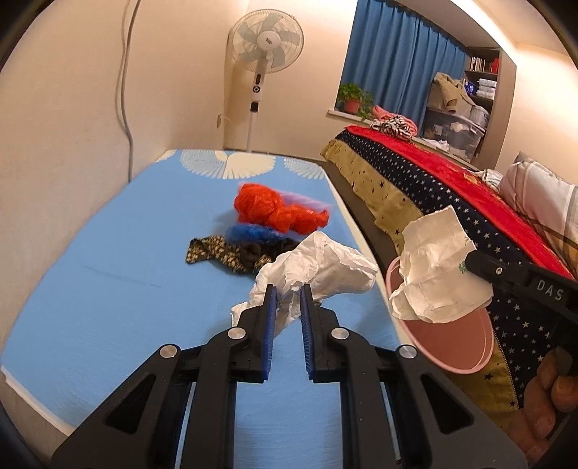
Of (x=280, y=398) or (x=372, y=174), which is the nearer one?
(x=280, y=398)

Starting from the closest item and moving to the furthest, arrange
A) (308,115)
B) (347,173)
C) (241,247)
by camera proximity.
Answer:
(241,247) < (347,173) < (308,115)

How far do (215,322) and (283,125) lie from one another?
1.59 metres

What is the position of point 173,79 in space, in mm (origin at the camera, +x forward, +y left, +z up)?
(456, 332, 446)

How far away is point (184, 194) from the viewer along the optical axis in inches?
15.43

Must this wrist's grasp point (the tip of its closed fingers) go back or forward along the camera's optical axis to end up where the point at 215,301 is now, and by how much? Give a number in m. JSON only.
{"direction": "forward", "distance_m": 0.089}

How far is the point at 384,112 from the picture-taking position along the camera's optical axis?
1814mm

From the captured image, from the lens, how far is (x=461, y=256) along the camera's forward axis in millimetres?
153

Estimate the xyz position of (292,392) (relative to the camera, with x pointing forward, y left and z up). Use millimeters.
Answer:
(153, -3, -132)

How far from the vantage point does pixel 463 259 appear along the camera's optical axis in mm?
150

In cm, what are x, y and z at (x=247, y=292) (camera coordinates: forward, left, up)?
(23.9, 4.7, -6.3)

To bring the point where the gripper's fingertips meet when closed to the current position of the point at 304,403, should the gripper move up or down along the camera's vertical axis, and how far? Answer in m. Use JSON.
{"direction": "down", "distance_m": 0.105}

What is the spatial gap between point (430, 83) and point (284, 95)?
1.87 meters

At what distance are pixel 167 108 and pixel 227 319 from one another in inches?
23.76

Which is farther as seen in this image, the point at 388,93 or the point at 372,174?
the point at 388,93

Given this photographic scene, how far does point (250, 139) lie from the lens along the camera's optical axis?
4.498 feet

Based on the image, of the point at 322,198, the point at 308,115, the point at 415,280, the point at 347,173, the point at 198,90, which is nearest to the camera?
the point at 415,280

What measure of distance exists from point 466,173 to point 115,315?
1.21 m

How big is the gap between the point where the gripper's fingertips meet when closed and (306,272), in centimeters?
1.7

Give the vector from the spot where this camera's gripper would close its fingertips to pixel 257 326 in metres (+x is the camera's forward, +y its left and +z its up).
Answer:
(-0.048, 0.012, -0.001)

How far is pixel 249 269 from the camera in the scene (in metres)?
0.25

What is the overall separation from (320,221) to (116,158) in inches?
15.85

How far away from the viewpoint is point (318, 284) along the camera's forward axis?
12.7cm

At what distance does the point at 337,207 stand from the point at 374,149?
0.51 m

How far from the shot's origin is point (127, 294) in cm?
19.3

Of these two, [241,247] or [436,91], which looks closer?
[241,247]

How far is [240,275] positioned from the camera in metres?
0.26
